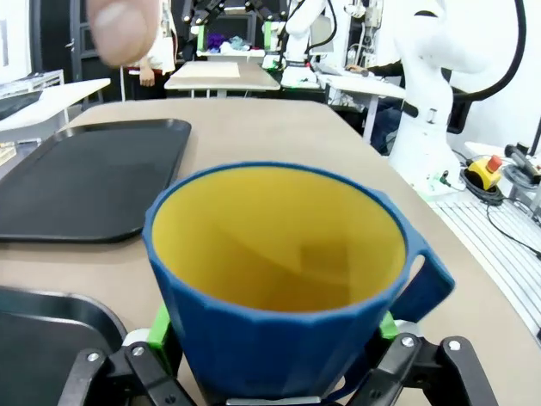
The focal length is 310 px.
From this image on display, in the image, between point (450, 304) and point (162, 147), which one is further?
point (162, 147)

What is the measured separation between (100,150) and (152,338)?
16.29 inches

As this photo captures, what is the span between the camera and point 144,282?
0.713ft

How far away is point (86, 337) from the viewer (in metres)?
0.164

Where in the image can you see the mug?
[281,280]

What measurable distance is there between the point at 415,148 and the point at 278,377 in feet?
2.153

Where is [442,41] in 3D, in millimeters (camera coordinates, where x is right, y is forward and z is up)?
(337, 488, 319)

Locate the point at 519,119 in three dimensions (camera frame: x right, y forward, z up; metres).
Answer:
(2.217, 2.060, 0.759)

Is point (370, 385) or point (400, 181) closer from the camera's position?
point (370, 385)

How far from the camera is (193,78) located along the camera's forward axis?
5.368ft

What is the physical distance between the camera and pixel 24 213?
0.269 meters

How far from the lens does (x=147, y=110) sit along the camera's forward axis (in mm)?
636

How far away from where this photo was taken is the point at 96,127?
0.500 m

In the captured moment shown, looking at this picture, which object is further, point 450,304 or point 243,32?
point 243,32

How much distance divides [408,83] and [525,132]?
241.6 centimetres

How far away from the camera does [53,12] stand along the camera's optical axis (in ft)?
11.243

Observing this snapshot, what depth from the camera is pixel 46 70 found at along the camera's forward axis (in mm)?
3908

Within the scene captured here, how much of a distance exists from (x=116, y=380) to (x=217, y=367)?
0.122 ft
